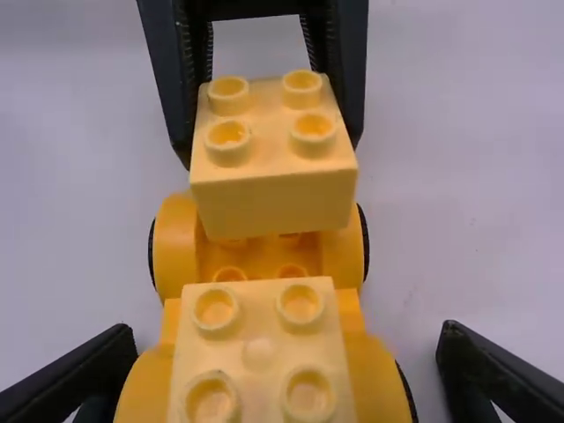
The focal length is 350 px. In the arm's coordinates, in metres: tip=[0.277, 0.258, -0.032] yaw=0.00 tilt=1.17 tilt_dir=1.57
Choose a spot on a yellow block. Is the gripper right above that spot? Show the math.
Yellow block: at (270, 200)
Where the gripper would land: (285, 342)
Offset right in the image ≈ -0.003 m
Offset up in the image ≈ 0.012 m
Image right, in the arm's axes = (cos(yaw), sin(yaw)) = (cos(0.00), sin(0.00)) = (1.000, 0.000)
Image up, in the arm's axes = (-sin(yaw), cos(yaw)) = (0.000, 1.000)
Move = offset right × image right + offset up × image up = -0.003 × (1.000, 0.000) + 0.012 × (0.000, 1.000) = (-0.003, 0.012) m
Goal = tip + move = (0.277, 0.258) + (-0.003, 0.012) = (0.274, 0.270) m
Distance to move = √((-0.003)² + 0.012²) = 0.012 m
Lined up (within 0.02 m)? 0.012 < 0.02, so yes
